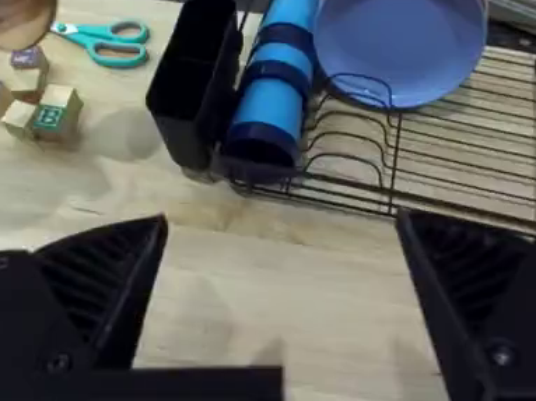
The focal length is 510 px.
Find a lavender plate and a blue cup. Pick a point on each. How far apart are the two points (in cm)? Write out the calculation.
Lavender plate: at (402, 23), depth: about 53.9 cm
Blue cup: at (276, 57), depth: about 53.1 cm
Offset in the image plane: about 13.8 cm
Depth offset = 53.9 - 53.1 = 0.8 cm
Distance = sqrt(offset in the image plane^2 + depth offset^2) = sqrt(13.8^2 + 0.8^2) = 13.8 cm
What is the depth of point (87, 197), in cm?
55.3
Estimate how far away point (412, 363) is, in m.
0.48
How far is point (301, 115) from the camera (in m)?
0.54
